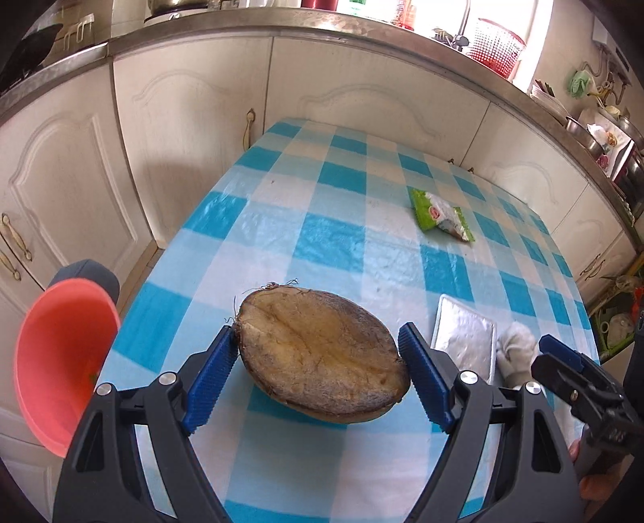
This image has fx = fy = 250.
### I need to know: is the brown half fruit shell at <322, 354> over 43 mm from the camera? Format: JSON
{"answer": true}

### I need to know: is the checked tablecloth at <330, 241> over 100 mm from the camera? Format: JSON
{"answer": true}

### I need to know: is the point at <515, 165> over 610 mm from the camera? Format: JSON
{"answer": false}

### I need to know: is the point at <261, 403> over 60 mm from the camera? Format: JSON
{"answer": true}

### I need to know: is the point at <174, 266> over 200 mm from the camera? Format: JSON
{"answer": false}

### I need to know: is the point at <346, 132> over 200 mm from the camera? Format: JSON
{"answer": true}

